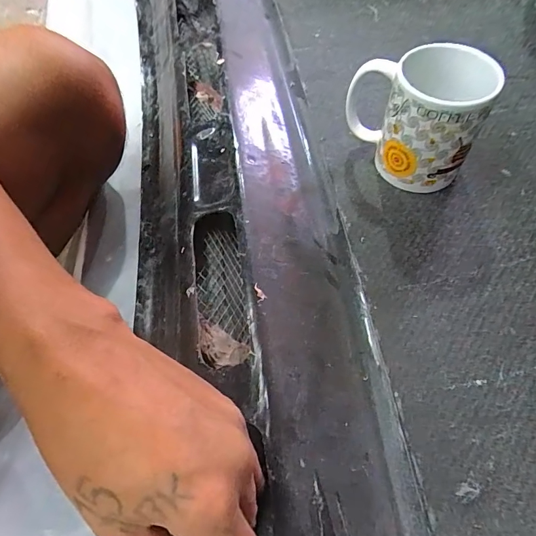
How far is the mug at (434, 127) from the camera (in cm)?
35.4
